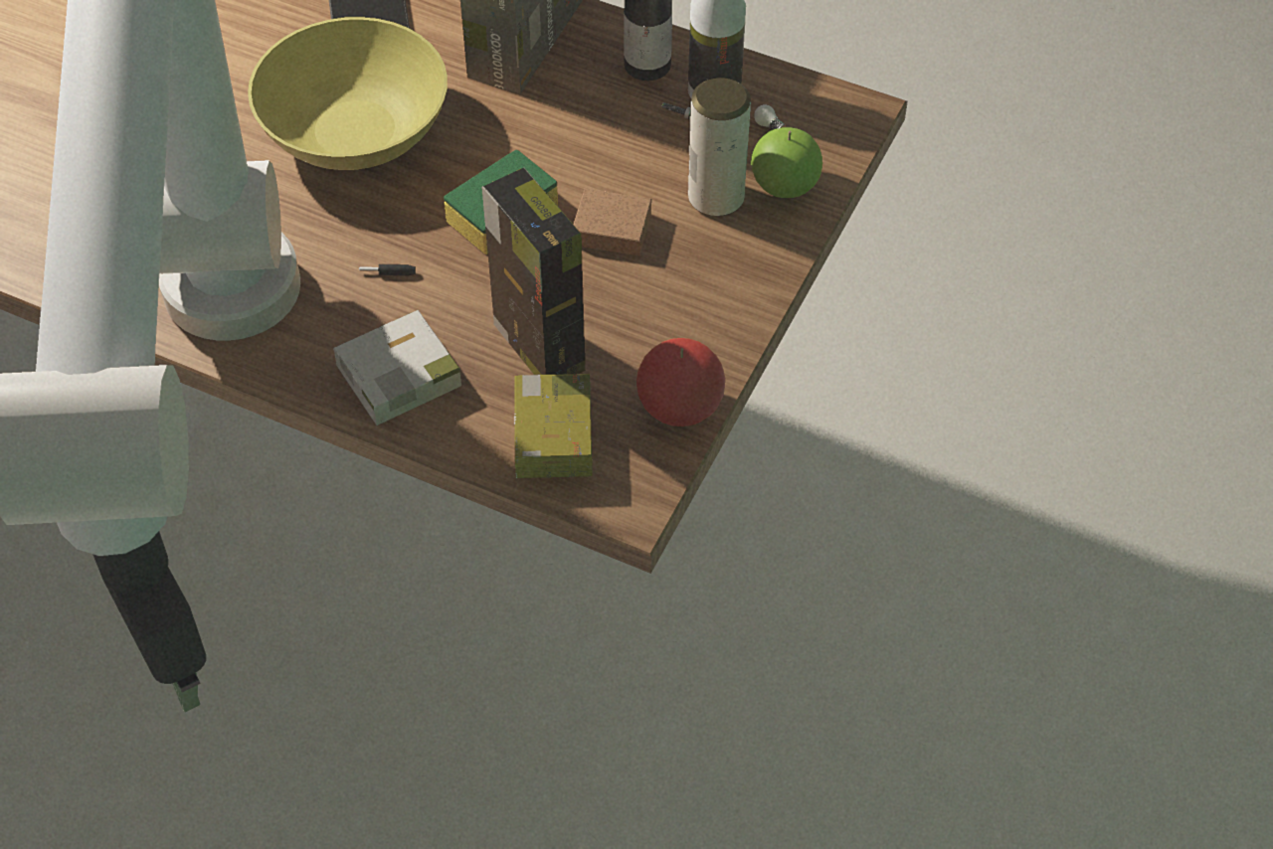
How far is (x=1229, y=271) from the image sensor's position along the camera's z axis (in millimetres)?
2857

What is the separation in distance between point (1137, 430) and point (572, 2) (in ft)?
3.58

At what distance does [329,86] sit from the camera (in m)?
1.96

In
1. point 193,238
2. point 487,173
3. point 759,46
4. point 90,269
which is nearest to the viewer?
point 90,269

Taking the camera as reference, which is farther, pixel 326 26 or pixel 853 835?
pixel 853 835

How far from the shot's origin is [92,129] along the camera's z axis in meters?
1.29

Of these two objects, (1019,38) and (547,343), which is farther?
(1019,38)

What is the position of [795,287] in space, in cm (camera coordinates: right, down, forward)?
(14.5, -12.5, 181.7)

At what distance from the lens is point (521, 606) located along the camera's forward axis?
2.52 m

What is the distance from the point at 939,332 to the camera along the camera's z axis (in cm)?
278.9

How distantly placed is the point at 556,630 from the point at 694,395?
88.7 centimetres

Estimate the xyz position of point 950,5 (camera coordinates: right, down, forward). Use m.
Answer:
(0.505, -0.674, 3.193)

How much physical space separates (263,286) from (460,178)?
0.778 feet

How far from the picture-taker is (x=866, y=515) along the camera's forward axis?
102.53 inches

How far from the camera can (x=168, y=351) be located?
1.77 m

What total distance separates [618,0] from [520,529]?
1.03 m

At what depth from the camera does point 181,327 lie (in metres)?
1.78
